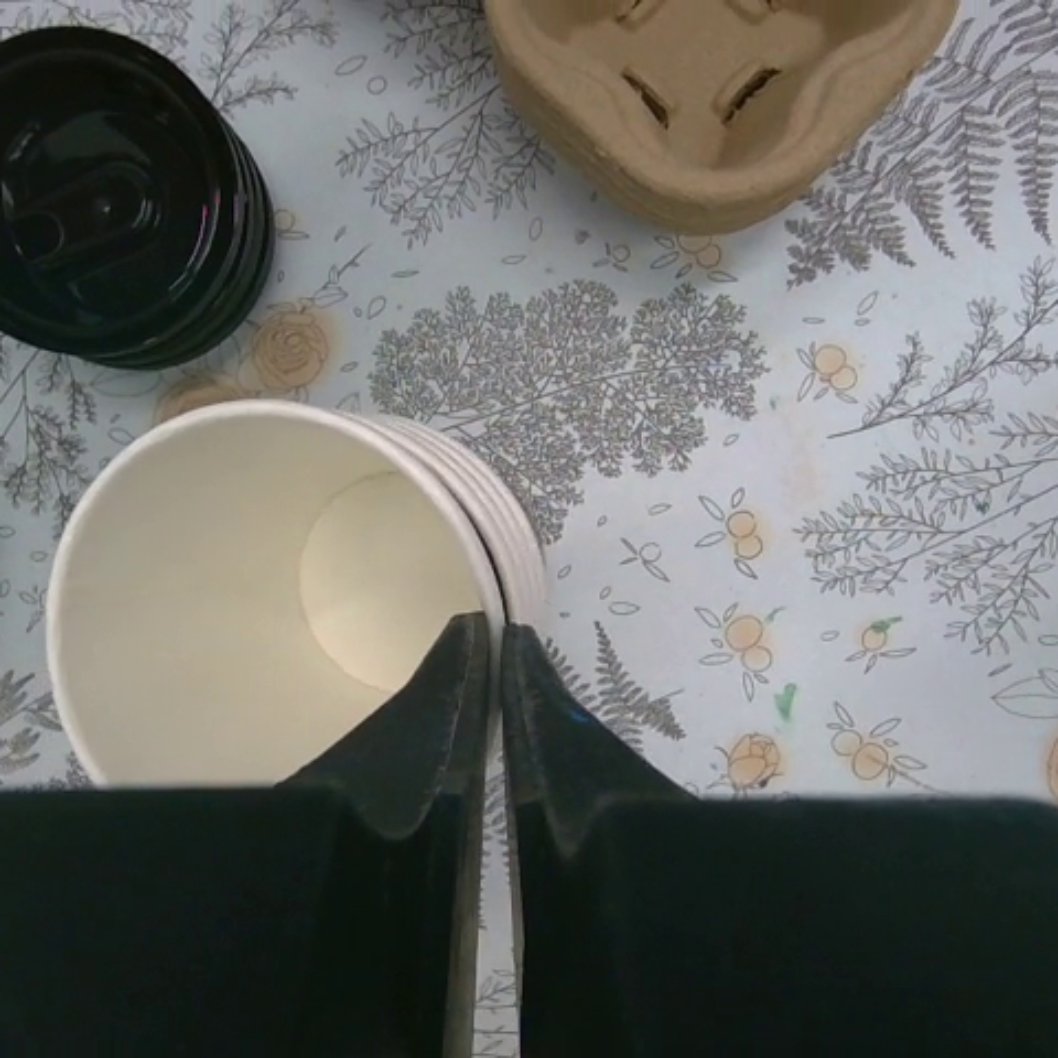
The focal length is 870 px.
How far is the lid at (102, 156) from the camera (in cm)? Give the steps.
Physical size ≈ 8.9 cm
Edges: (9, 330), (158, 53)
Size in pixels = √((158 − 9)² + (330 − 53)²) = 315 px
Depth = focal length × physical size ÷ size in pixels = 870 × 8.9 ÷ 315 = 24.6 cm
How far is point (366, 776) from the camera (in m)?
0.081
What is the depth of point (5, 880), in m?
0.031
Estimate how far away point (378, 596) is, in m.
0.231
